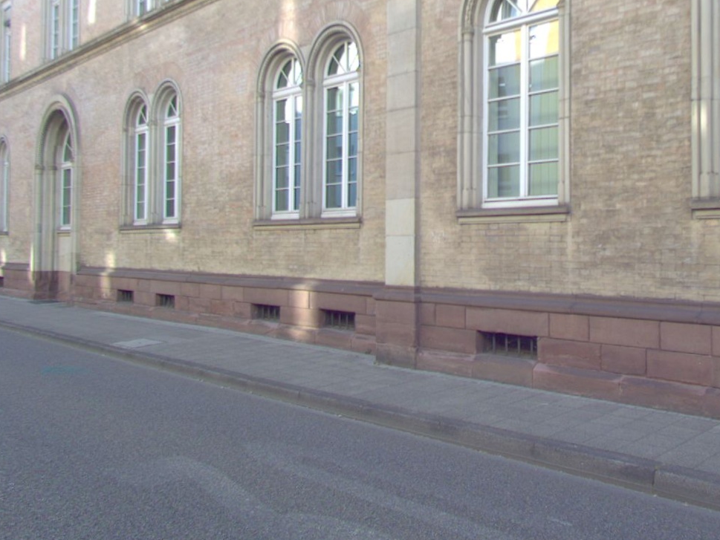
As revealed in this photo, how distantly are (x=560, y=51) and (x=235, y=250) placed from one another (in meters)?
6.97

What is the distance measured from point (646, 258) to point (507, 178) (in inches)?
98.6

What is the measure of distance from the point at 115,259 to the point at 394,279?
9.50m

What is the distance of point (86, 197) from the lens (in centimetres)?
1800

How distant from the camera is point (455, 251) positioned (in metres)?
8.37

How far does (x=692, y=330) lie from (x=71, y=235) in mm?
15714

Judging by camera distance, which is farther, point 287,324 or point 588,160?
point 287,324

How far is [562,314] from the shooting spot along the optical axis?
718 centimetres

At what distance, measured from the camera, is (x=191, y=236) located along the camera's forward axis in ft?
46.0

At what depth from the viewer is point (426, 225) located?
8.76 metres

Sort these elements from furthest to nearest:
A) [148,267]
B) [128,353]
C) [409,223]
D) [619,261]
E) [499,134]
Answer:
[148,267]
[128,353]
[409,223]
[499,134]
[619,261]

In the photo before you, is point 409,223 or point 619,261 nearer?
point 619,261

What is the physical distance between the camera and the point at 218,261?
13242 millimetres

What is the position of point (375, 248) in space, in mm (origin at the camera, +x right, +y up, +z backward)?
(222, 281, -9944)

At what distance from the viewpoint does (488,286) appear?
8035mm

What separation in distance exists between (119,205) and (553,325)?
38.6ft

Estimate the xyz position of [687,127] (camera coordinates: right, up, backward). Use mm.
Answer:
(2872, 1213, -6150)

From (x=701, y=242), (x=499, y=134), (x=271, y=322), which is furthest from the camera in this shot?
(x=271, y=322)

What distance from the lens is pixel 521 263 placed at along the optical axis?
766 cm

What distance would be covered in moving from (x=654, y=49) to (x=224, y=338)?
8116 mm

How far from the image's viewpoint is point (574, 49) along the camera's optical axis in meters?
7.06

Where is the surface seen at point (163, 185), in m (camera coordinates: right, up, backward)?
(-3.88, 1.67, -15.41)

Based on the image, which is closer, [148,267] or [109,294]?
[148,267]
